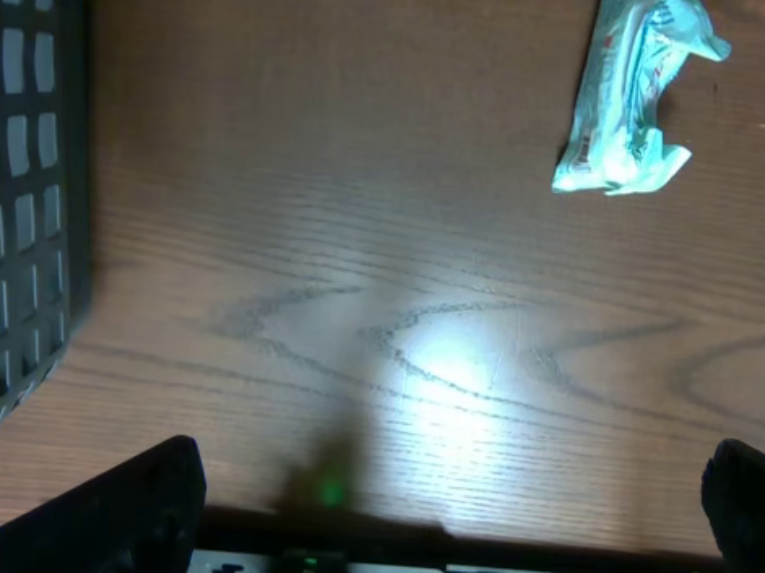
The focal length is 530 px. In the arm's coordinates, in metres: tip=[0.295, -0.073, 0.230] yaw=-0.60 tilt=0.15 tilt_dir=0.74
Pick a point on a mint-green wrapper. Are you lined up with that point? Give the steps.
Mint-green wrapper: at (629, 93)
Where the gripper would land: (437, 217)
Error right in the picture ≈ 0.094 m
Error up in the picture ≈ 0.072 m
Picture right, in the arm's axes = (cos(yaw), sin(yaw)) = (cos(-0.60), sin(-0.60)) = (0.825, -0.565)
Picture up, in the arm's axes = (-sin(yaw), cos(yaw)) = (0.565, 0.825)
Move = error right × picture right + error up × picture up = 0.094 × (0.825, -0.565) + 0.072 × (0.565, 0.825) = (0.118, 0.006) m
New position = tip + move = (0.295, -0.073) + (0.118, 0.006) = (0.413, -0.067) m
Length of the move = √(0.118² + 0.006²) = 0.118 m
Lined up (within 0.02 m)? 0.118 ≥ 0.02, so no
